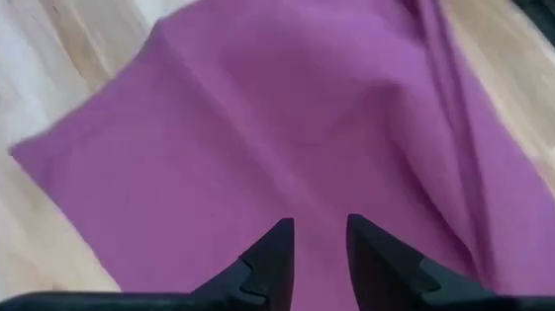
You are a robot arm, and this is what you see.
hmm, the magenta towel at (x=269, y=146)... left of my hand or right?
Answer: left
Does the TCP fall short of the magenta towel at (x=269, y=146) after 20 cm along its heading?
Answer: No
